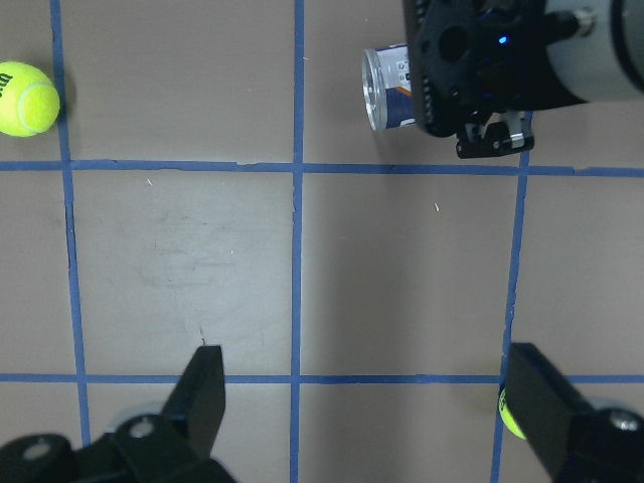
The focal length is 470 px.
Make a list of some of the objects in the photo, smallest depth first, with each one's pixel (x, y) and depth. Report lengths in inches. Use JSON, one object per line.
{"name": "metal can", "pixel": [385, 71], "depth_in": 16.1}
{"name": "yellow tennis ball", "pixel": [29, 101], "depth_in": 16.8}

